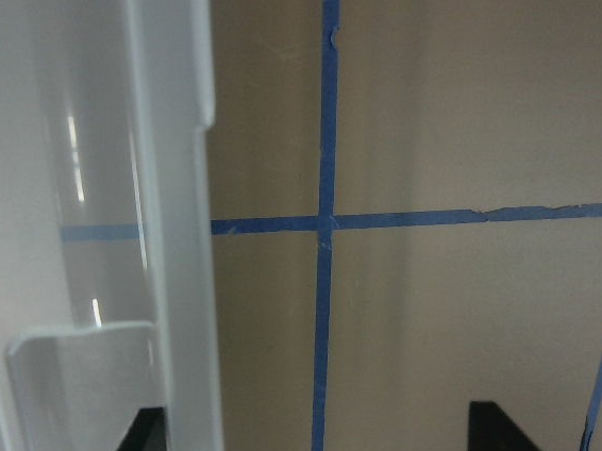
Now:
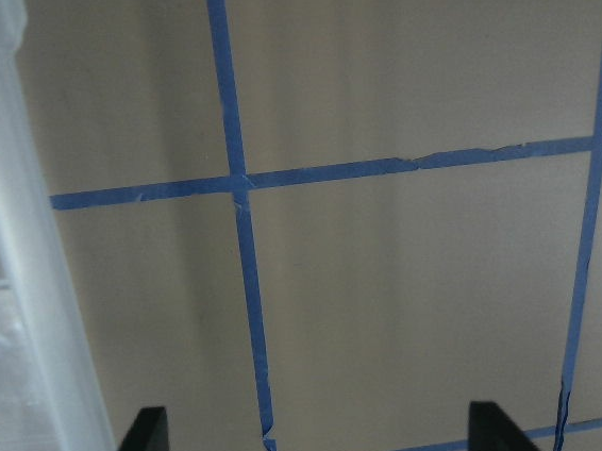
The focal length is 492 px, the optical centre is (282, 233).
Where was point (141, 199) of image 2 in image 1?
[235, 232]
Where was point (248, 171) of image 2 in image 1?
[335, 213]
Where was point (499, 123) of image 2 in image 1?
[561, 186]
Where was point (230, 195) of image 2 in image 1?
[315, 233]
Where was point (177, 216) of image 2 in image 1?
[263, 250]
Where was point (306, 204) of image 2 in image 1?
[384, 246]
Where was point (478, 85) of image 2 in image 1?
[547, 150]
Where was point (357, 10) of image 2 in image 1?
[453, 75]
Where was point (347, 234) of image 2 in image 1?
[416, 276]
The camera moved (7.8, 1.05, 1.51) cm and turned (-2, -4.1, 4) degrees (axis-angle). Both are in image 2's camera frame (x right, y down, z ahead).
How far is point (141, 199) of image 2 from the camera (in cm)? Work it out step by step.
Match in image 1: (235, 232)
Lens distortion: small
Corrected for the turn = (235, 232) rotated by (2, 4.1, -4) degrees = (270, 217)
Parallax in x = 270 - 141 = 129 px
Pixels from centre = 270 - 282 = -12 px
Depth = (focal length * move right - pixels from centre * move ahead) / parallax = (492 * 7.8 - (-12) * 1.51) / 129 = (3837.6 - (-18.12)) / 129 = 3855.72 / 129 = 29.9 cm
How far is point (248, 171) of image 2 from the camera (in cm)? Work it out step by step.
Match in image 1: (335, 213)
Lens distortion: small
Corrected for the turn = (335, 213) rotated by (2, 4.1, -4) degrees = (369, 191)
Parallax in x = 369 - 248 = 121 px
Pixels from centre = 369 - 282 = 87 px
Depth = (focal length * move right - pixels from centre * move ahead) / parallax = (492 * 7.8 - 87 * 1.51) / 121 = (3837.6 - 131.37) / 121 = 3706.23 / 121 = 30.6 cm
